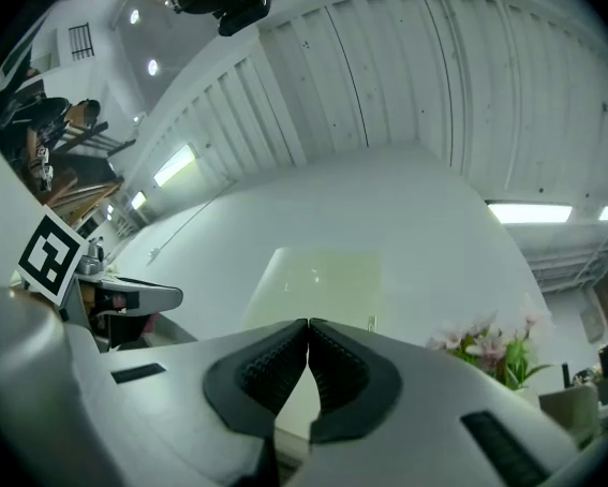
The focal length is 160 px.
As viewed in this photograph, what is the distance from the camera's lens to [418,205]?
18.67 inches

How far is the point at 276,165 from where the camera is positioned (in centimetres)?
166.1

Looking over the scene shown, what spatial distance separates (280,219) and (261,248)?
0.186 meters

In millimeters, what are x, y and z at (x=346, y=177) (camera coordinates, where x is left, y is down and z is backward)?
(-240, -370, -846)

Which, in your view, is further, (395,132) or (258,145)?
(258,145)

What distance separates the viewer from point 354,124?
3.763 ft

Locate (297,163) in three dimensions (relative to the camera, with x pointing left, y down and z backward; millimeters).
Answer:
(61, -707, -1337)

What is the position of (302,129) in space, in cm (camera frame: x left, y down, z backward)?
(1.6, -99.8, -122.8)

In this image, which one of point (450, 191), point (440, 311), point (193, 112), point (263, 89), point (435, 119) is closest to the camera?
point (440, 311)

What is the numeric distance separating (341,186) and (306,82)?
3.567 ft

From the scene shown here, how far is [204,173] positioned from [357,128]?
2073mm

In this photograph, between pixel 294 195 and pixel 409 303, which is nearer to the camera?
pixel 409 303

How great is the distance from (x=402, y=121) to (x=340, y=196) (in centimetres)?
106.1

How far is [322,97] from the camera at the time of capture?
105.4 cm

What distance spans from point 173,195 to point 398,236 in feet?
11.939

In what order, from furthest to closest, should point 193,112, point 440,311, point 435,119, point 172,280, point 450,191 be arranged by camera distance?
point 193,112 → point 435,119 → point 172,280 → point 450,191 → point 440,311

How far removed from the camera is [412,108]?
898mm

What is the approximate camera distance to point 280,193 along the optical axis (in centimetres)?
99.3

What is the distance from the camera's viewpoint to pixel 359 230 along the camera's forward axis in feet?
1.636

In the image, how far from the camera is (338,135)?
49.30 inches

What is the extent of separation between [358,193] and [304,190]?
348mm

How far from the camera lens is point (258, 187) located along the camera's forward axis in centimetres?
128.2
